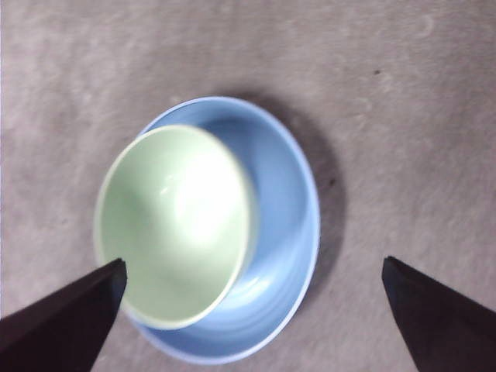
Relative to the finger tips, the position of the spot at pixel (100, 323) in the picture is lower.
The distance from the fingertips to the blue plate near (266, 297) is 0.15 m.
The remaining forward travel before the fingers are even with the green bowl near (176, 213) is 0.18 m.
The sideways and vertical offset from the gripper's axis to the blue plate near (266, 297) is 0.01 m to the right and 0.10 m down.
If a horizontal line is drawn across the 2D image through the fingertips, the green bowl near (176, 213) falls above it.
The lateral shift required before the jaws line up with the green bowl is 0.07 m to the left.
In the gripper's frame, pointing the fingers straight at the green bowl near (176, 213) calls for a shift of 0.07 m to the left and 0.07 m down.
